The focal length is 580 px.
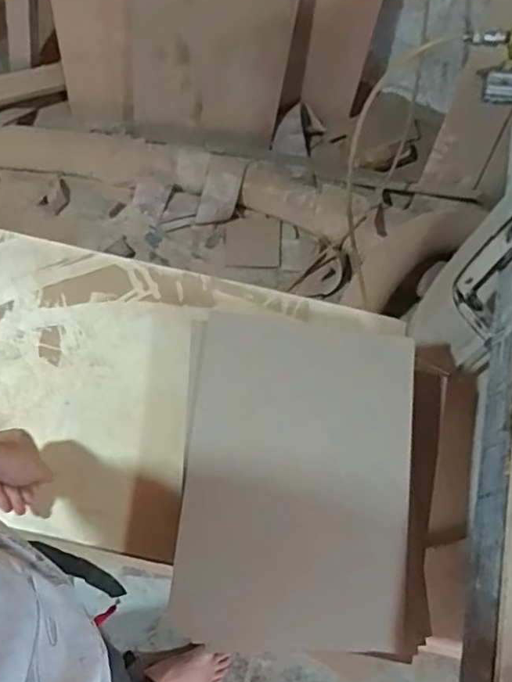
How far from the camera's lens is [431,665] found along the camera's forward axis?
48.91 inches

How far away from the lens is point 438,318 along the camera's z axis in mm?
1275

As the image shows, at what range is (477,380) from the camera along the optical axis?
1.006 metres

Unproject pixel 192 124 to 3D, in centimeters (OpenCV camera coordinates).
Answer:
(-19.3, -60.6, 179.7)

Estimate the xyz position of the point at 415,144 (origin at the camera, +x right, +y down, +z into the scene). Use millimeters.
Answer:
(475, -574, 1931)

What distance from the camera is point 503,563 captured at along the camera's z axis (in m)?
0.623

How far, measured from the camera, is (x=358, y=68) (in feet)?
5.709

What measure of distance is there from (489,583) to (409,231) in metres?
1.083

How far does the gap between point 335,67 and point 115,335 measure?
3.908 ft

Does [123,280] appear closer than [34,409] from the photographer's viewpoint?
No

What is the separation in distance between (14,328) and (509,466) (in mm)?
710

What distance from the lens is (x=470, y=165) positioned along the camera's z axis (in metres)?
1.667

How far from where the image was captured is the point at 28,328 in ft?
2.884

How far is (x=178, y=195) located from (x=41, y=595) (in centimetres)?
139.8

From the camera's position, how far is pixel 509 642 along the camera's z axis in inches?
22.93

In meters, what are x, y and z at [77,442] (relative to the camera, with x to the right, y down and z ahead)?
(-0.265, 0.154, 0.824)

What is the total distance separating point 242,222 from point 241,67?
40.0cm

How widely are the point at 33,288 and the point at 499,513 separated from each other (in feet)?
2.396

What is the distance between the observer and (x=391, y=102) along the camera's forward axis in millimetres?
1836
